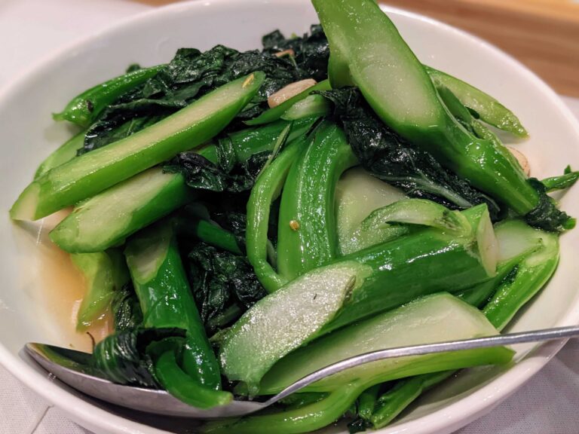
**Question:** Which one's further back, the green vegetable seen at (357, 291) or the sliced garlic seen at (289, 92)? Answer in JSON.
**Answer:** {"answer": "sliced garlic"}

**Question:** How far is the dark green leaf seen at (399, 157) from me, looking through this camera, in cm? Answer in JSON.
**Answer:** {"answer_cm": 24.7}

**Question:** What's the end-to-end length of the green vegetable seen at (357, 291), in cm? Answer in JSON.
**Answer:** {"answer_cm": 8.4}

